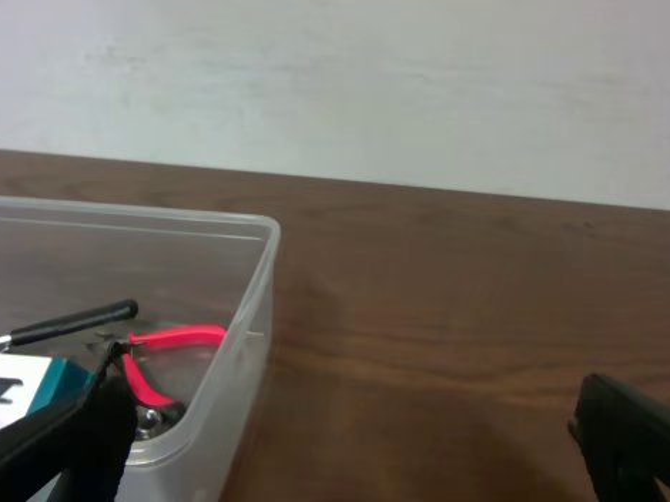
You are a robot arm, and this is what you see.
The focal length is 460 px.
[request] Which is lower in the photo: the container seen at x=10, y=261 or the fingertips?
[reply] the fingertips
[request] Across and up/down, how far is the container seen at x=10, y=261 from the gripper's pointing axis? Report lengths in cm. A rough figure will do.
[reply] 26 cm left and 9 cm down
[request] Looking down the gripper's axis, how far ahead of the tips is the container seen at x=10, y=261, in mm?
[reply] 241 mm
